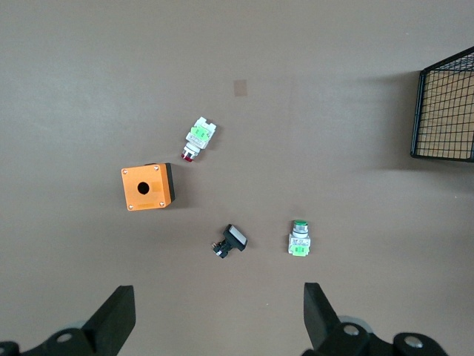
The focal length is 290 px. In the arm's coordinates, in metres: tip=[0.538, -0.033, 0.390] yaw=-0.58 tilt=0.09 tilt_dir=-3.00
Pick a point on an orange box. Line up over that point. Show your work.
Orange box: pixel (149, 188)
Spot straight below the gripper: (247, 182)
Error right in the picture ≈ -0.177 m
Error up in the picture ≈ -0.001 m
Picture right, in the arm's axes = (cos(yaw), sin(yaw)) = (cos(-0.58), sin(-0.58)) = (0.836, -0.548)
Picture up, in the arm's axes = (-sin(yaw), cos(yaw)) = (0.548, 0.836)
Move = error right × picture right + error up × picture up = -0.177 × (0.836, -0.548) + (-0.001) × (0.548, 0.836) = (-0.149, 0.096) m
New position = tip + move = (0.538, -0.033) + (-0.149, 0.096) = (0.389, 0.063) m
Distance to move = √((-0.149)² + 0.096²) = 0.177 m
Lined up already (within 0.02 m)? 0.177 ≥ 0.02, so no
